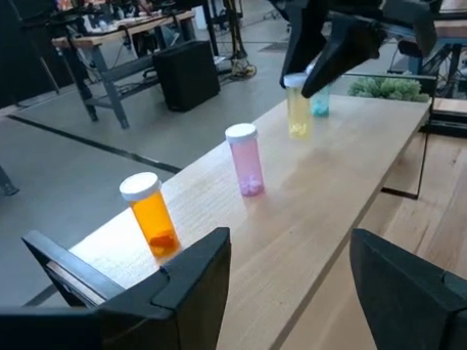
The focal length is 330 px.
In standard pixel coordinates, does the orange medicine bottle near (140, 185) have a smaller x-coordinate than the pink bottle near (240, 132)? Yes
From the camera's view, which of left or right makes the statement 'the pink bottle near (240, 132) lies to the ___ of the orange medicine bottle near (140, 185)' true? Right
